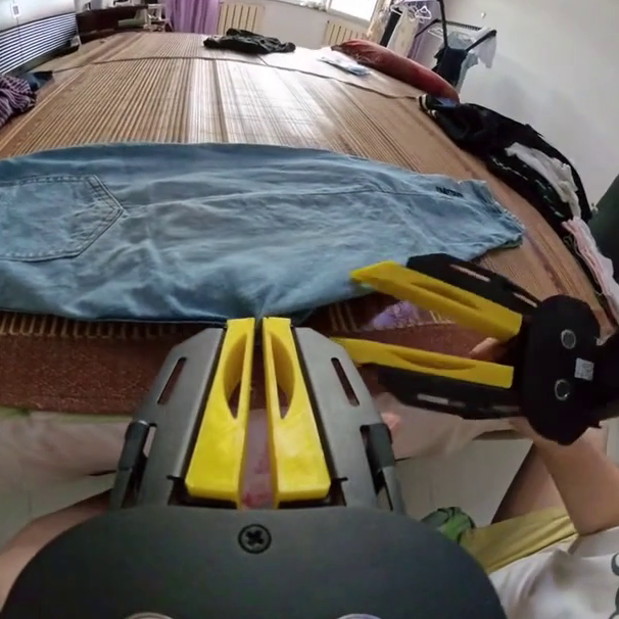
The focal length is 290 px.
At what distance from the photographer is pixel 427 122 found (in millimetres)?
1505

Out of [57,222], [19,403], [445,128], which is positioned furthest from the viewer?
[445,128]

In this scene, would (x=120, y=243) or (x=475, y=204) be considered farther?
(x=475, y=204)

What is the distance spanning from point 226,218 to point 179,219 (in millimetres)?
82

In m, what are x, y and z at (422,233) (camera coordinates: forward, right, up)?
(0.702, 0.289, 0.190)

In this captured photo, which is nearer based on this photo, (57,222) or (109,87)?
(57,222)

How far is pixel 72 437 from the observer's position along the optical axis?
28.0cm

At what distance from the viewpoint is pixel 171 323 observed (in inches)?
15.44

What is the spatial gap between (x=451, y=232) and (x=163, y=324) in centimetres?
77.9

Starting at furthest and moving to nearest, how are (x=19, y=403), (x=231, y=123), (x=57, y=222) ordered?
(x=231, y=123) > (x=57, y=222) > (x=19, y=403)

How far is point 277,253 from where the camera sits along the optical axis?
468 millimetres

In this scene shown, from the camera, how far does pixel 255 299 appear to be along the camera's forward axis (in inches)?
16.24

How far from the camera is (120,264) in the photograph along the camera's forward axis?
15.15 inches

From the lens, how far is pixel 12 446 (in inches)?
9.52

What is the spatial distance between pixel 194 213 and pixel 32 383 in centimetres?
37.8

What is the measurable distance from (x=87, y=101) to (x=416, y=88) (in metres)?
2.607

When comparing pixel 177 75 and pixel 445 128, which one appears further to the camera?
pixel 445 128

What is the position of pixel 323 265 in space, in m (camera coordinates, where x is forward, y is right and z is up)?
(0.476, 0.023, 0.073)

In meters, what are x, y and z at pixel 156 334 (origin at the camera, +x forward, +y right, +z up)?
(0.377, -0.219, -0.035)

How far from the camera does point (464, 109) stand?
4.481 feet

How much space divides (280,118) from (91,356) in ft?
3.236

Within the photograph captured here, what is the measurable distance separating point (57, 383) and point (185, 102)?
1020mm

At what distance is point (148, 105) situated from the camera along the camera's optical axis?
2.500ft
